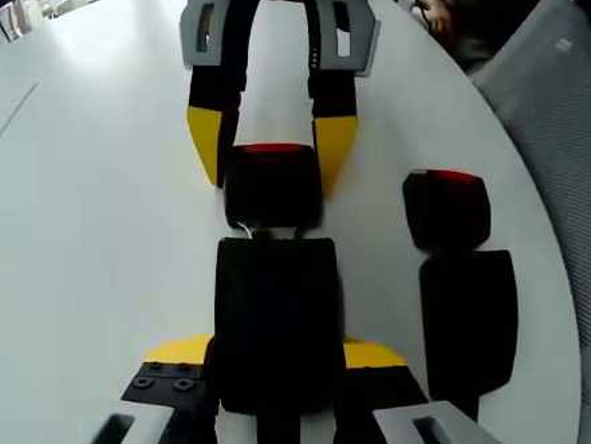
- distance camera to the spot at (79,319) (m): 0.114
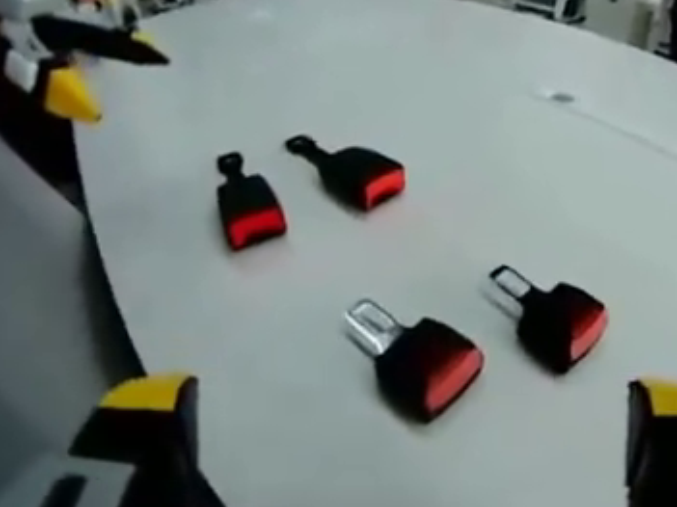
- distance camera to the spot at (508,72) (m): 0.611
